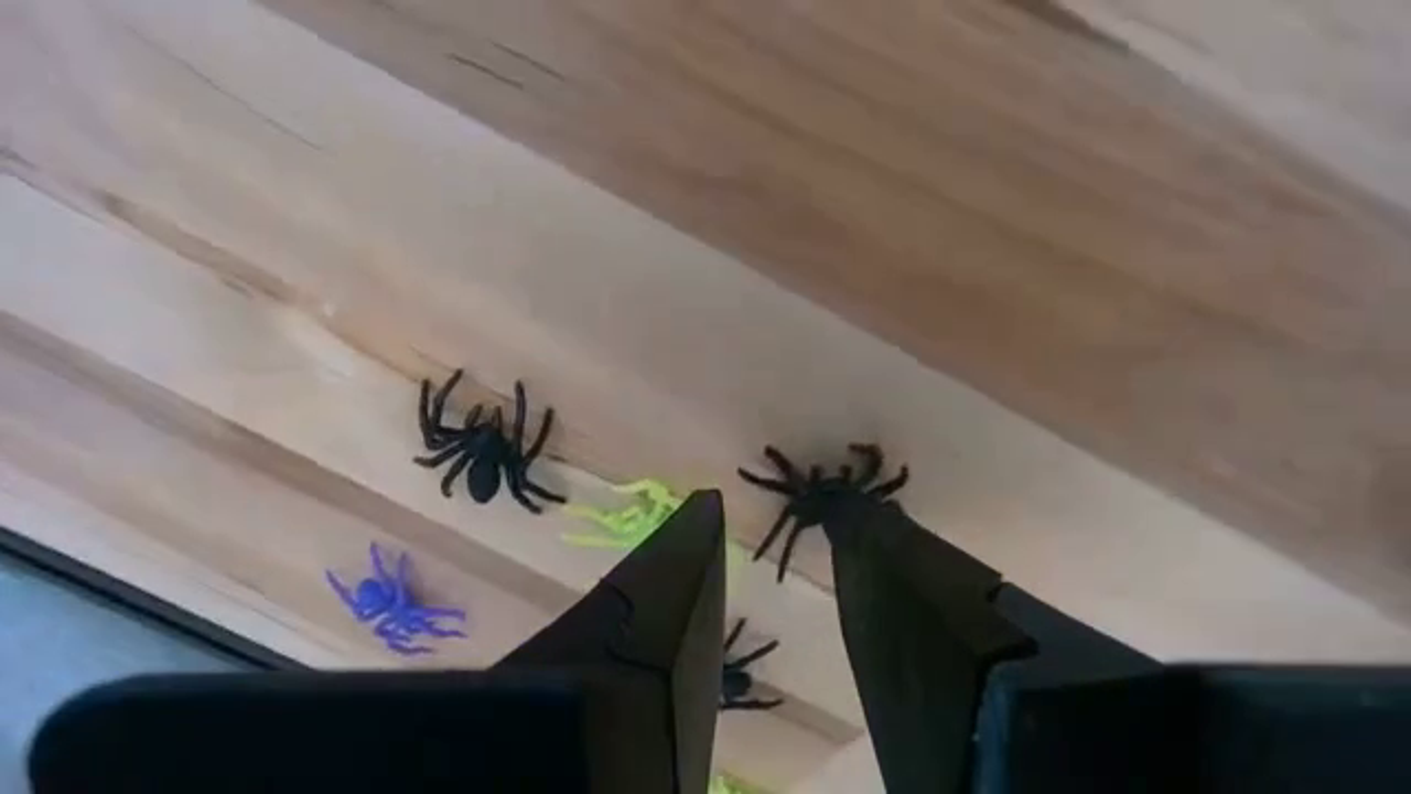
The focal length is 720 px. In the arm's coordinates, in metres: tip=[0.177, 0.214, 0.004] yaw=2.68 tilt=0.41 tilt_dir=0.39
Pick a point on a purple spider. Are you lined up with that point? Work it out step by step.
Purple spider: pixel (384, 598)
Going straight down, the gripper lands at: (805, 466)
Error right in the picture: about -0.099 m
Error up in the picture: about -0.065 m
Picture right, in the arm's axes = (cos(yaw), sin(yaw)) = (cos(2.68), sin(2.68)) = (-0.895, 0.445)
Picture up, in the arm's axes = (-sin(yaw), cos(yaw)) = (-0.445, -0.895)
Move = error right * picture right + error up * picture up = -0.099 * (-0.895, 0.445) + (-0.065) * (-0.445, -0.895) = (0.118, 0.014) m
Goal = tip + move = (0.177, 0.214) + (0.118, 0.014) = (0.295, 0.228) m
Length of the move = sqrt(0.118^2 + 0.014^2) = 0.119 m
Lined up (within 0.02 m)? 0.119 >= 0.02, so no
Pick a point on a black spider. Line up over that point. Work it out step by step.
Black spider: pixel (472, 444)
Going straight down, the gripper lands at: (805, 466)
Error right in the picture: about -0.061 m
Error up in the picture: about -0.007 m, after correcting for the viewing angle (in raw pixels, the point is above the landing spot)
Picture right, in the arm's axes = (cos(yaw), sin(yaw)) = (cos(2.68), sin(2.68)) = (-0.895, 0.445)
Picture up, in the arm's axes = (-sin(yaw), cos(yaw)) = (-0.445, -0.895)
Move = error right * picture right + error up * picture up = -0.061 * (-0.895, 0.445) + (-0.007) * (-0.445, -0.895) = (0.058, -0.021) m
Goal = tip + move = (0.177, 0.214) + (0.058, -0.021) = (0.235, 0.193) m
Length of the move = sqrt(0.058^2 + (-0.021)^2) = 0.062 m
Already lined up (within 0.02 m)? 0.062 >= 0.02, so no
